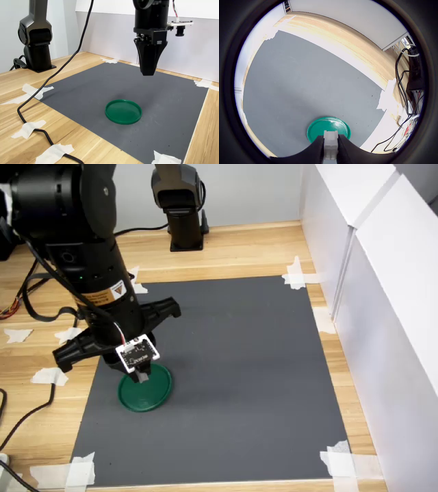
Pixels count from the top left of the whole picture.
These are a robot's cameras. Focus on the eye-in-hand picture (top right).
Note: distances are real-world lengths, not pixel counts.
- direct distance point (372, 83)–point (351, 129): 10 cm
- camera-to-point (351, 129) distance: 17 cm
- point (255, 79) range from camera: 17 cm
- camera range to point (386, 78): 19 cm
